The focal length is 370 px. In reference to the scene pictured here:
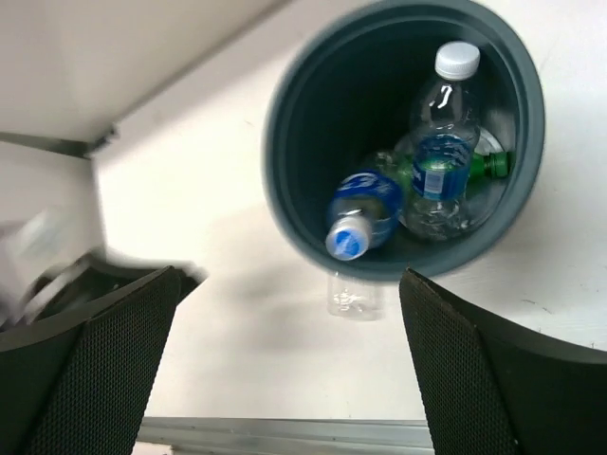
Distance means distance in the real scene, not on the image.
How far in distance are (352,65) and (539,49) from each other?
0.269m

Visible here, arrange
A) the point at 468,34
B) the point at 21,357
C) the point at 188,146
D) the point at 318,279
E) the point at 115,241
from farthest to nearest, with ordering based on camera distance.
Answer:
the point at 115,241 > the point at 188,146 > the point at 318,279 > the point at 468,34 > the point at 21,357

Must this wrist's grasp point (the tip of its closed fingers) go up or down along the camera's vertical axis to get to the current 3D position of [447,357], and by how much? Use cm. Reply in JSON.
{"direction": "down", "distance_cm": 1.8}

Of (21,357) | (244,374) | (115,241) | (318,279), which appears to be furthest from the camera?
(115,241)

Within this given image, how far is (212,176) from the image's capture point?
0.725 m

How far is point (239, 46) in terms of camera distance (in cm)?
68.5

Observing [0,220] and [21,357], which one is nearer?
[21,357]

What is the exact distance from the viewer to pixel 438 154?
1.106 ft

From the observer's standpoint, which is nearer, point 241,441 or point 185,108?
point 241,441

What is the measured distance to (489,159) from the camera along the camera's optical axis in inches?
17.80

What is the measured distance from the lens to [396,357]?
1.760 feet

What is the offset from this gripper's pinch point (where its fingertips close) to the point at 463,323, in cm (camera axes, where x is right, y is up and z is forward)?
(4.6, -0.6, -5.8)

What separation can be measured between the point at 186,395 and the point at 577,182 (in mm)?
771

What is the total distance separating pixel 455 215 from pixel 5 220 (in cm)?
91.1

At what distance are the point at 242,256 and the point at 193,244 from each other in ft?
0.424

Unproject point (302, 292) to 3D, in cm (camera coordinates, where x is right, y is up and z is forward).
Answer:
(-0.3, -9.9, 62.3)

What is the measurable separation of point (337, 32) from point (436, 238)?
10.29 inches

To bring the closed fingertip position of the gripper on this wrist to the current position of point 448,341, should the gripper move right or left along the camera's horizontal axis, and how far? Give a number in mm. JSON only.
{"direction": "right", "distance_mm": 46}

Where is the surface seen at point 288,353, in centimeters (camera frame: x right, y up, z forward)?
(-2.6, -20.6, 63.7)

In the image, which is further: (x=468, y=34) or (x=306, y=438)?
(x=306, y=438)

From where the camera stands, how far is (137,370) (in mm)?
114

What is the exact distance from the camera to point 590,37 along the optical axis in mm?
416

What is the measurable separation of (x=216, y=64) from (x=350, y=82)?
455 millimetres

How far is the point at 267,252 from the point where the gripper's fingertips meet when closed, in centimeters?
51.3

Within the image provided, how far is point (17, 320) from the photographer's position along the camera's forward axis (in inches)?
13.28

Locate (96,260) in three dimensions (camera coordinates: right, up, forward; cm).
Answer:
(-20.9, -2.7, 37.2)

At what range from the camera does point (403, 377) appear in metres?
0.531
